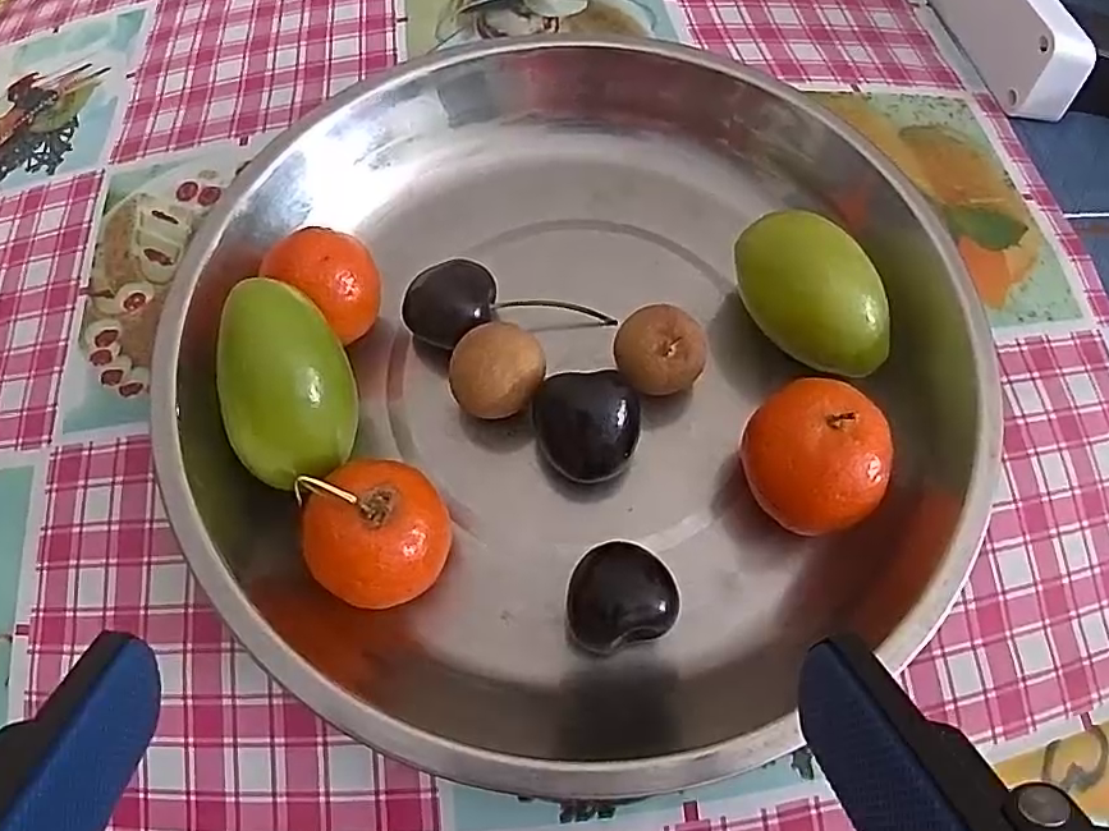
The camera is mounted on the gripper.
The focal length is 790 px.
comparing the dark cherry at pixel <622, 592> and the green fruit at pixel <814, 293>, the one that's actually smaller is the dark cherry.
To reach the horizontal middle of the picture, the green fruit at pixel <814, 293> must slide left.
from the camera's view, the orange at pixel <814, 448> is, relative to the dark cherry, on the right.
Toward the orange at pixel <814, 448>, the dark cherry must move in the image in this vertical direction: up.
